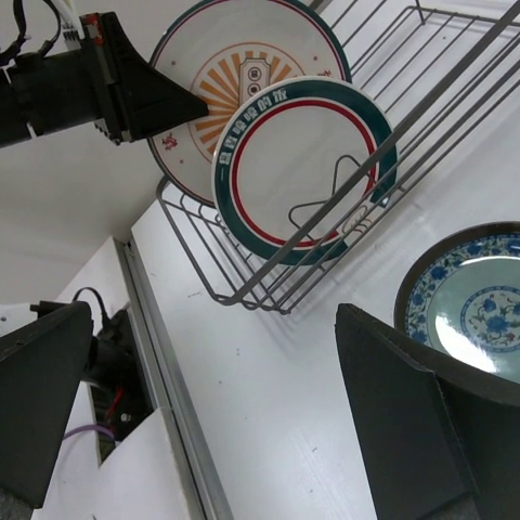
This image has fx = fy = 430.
* **the teal-blue plate at (482, 298) forward distance from tips along the gripper's pointing direction:** 0.112 m
* **the teal-blue plate at (482, 298) left-right offset from the jaws:** 0.209 m to the right
* **the white plate at (226, 49) approach depth from the fingertips:** 0.294 m
* **lateral gap from the jaws to the white plate at (226, 49):** 0.003 m to the right
